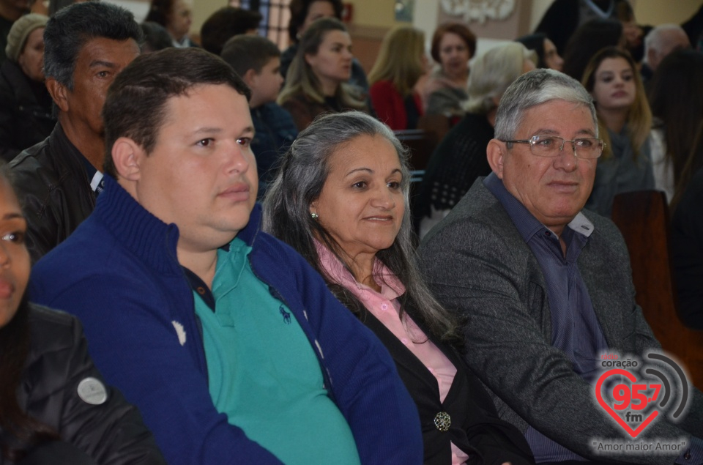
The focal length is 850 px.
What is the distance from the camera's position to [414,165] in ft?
17.0

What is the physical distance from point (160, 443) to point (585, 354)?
1482mm

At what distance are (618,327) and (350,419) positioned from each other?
1.11 meters

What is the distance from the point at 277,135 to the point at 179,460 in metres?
3.26

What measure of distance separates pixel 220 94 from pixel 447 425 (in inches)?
40.1

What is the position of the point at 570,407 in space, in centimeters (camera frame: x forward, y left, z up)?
(223, -58, -46)

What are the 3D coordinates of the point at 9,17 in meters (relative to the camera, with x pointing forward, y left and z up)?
(4.84, 1.95, 1.23)

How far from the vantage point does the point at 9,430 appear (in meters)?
1.37

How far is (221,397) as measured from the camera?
1680 millimetres

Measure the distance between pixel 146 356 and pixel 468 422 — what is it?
3.39 ft

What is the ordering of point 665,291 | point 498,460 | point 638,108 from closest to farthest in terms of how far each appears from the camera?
point 498,460, point 665,291, point 638,108

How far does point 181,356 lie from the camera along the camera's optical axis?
1566mm

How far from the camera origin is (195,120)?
170 cm

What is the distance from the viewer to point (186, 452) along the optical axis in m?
1.53

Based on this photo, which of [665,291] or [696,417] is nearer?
[696,417]

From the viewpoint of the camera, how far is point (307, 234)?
235cm

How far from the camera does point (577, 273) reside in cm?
266

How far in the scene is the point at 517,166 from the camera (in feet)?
8.70

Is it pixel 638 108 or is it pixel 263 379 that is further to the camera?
pixel 638 108

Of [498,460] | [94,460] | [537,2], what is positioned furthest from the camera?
[537,2]

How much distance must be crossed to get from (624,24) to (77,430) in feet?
24.5

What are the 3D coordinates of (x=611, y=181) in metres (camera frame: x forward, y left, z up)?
(4.50, -1.38, 0.27)

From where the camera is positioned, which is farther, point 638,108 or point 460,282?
point 638,108
